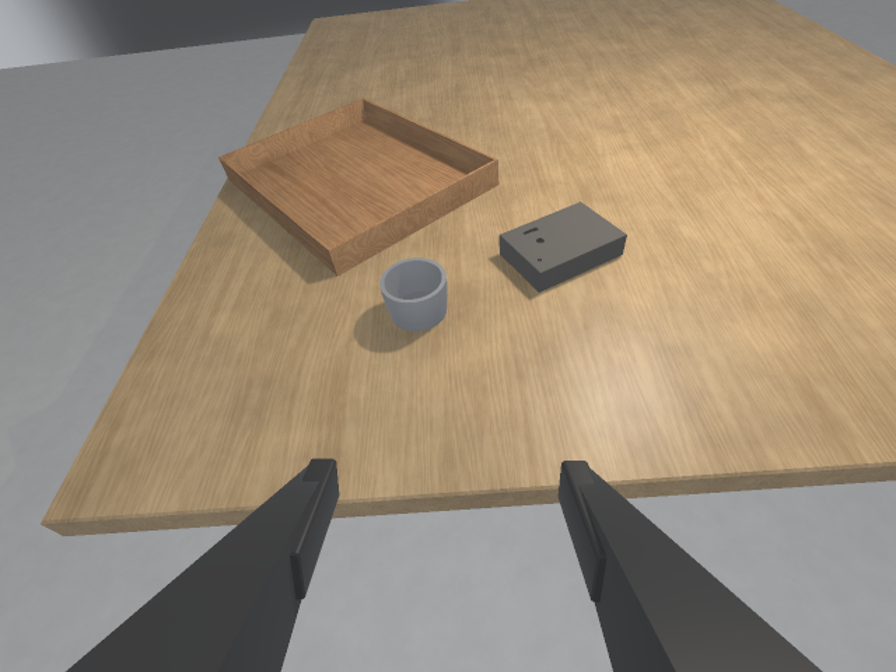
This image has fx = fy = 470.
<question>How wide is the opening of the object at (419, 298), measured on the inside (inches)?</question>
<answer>2.1</answer>
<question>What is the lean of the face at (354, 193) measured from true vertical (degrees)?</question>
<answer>90</answer>
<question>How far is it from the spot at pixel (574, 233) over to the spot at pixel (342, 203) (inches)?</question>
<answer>11.7</answer>
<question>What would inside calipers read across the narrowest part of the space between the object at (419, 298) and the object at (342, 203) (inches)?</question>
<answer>3.0</answer>
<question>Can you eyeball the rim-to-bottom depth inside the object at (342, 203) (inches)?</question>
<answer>1.2</answer>
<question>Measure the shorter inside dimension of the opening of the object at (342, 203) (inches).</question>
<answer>9.3</answer>
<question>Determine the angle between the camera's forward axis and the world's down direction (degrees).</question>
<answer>42</answer>
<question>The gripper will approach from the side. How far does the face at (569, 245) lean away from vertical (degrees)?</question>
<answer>90</answer>
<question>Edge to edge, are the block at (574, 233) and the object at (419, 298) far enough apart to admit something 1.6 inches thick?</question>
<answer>Yes</answer>
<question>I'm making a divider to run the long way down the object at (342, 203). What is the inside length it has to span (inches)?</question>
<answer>11.7</answer>
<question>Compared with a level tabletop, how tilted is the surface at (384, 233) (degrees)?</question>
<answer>90</answer>
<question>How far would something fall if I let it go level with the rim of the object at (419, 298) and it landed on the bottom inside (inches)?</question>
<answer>1.5</answer>
